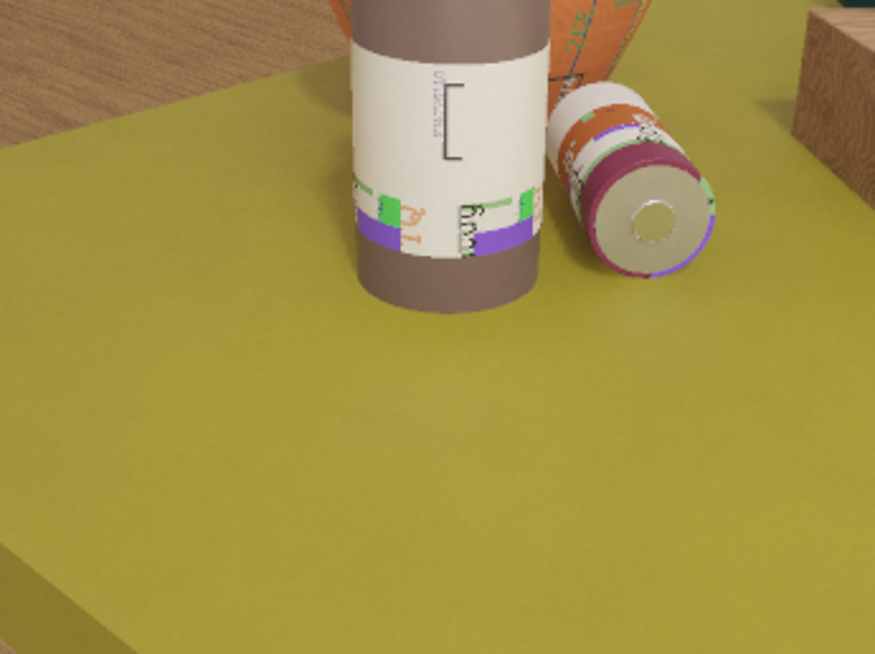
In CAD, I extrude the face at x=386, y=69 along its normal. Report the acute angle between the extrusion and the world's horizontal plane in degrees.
0 degrees
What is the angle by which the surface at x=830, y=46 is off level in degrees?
90 degrees
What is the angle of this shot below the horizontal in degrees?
30 degrees
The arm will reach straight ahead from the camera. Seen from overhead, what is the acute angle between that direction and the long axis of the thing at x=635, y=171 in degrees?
6 degrees
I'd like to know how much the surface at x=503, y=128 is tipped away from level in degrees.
90 degrees
